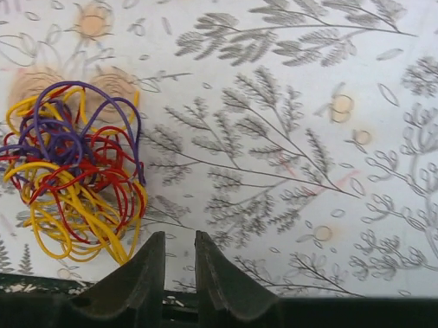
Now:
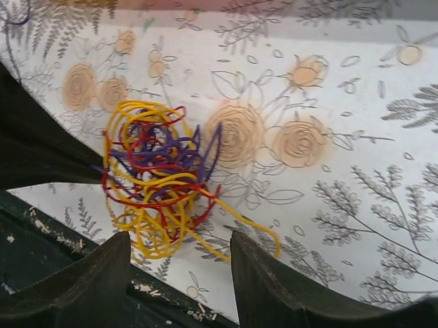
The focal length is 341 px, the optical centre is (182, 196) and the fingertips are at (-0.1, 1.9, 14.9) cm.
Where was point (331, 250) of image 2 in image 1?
[171, 189]
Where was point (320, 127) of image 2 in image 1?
[125, 76]
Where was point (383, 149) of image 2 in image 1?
[185, 84]
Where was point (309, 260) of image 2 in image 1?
[157, 205]
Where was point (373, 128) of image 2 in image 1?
[171, 66]
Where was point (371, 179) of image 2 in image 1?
[184, 115]
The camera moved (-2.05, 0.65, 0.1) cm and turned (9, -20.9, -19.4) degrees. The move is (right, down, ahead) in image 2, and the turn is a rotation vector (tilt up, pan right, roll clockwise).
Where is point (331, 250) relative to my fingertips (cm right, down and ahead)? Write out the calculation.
In image 1: (171, 189)
Lens distortion: small
Corrected for the turn = (171, 189) rotated by (-9, 20.9, 19.4) degrees = (292, 262)
Shift in x = 292 − 331 = -39 px
Pixels from centre = 292 − 182 = 110 px
Depth = (focal length × move right − pixels from centre × move ahead) / shift = (341 × (-2.05) − 110 × 0.1) / (-39) = (-699.05 − 11) / (-39) = -710.05 / (-39) = 18.2 cm
Right of the camera = (x − centre x) × depth / focal length = (331 − 182) × 18.2 / 341 = 8.0 cm
Down from the camera = (y − centre y) × depth / focal length = (250 − 196) × 18.2 / 341 = 2.9 cm
From the fingertips = (right, down, depth) − fingertips = (8.0, 2.9, 18.2) − (-0.1, 1.9, 14.9) = (8.1, 1.0, 3.3) cm
Would the fingertips close on that exact spot? no
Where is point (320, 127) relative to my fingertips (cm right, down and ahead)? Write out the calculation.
In image 1: (125, 76)
Lens distortion: small
Corrected for the turn = (125, 76) rotated by (-9, 20.9, 19.4) degrees = (282, 140)
Shift in x = 282 − 320 = -38 px
Pixels from centre = 282 − 182 = 100 px
Depth = (focal length × move right − pixels from centre × move ahead) / shift = (341 × (-2.05) − 100 × 0.1) / (-38) = (-699.05 − 10) / (-38) = -709.05 / (-38) = 18.7 cm
Right of the camera = (x − centre x) × depth / focal length = (320 − 182) × 18.7 / 341 = 7.6 cm
Down from the camera = (y − centre y) × depth / focal length = (127 − 196) × 18.7 / 341 = -3.8 cm
From the fingertips = (right, down, depth) − fingertips = (7.6, -3.8, 18.7) − (-0.1, 1.9, 14.9) = (7.7, -5.7, 3.8) cm
Would the fingertips close on that exact spot? no
